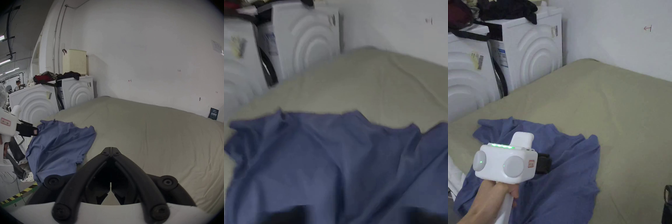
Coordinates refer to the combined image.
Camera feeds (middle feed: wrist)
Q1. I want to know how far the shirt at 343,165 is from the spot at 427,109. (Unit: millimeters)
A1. roughly 290 mm

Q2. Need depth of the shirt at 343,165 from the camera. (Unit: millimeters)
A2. roughly 244 mm

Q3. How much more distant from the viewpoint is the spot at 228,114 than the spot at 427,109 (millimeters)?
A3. roughly 153 mm

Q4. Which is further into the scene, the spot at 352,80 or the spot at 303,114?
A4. the spot at 352,80

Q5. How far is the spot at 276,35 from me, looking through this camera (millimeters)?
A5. roughly 634 mm

